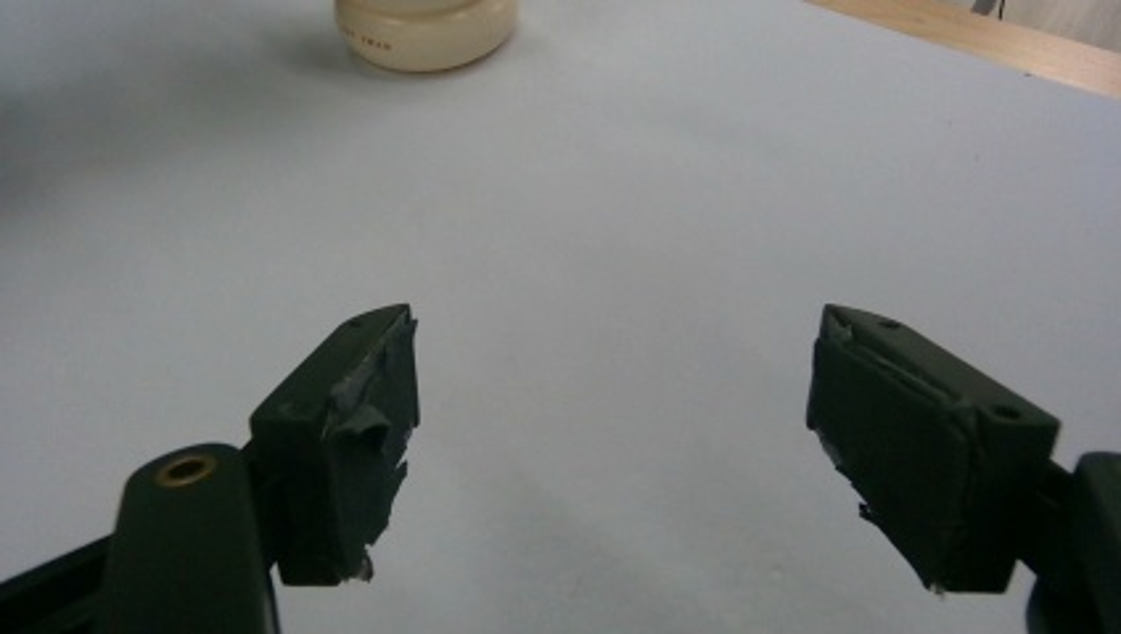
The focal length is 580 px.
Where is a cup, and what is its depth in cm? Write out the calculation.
Position in the image: (424, 33)
Edges: (345, 36), (508, 36)
Apparent span = 508 − 345 = 163 px
True span ≈ 8.7 cm
Distance = focal length × true span / apparent span = 580 × 8.7 / 163 = 31.0 cm
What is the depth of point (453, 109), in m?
0.297
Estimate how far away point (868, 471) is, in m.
0.081
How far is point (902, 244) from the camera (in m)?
0.237
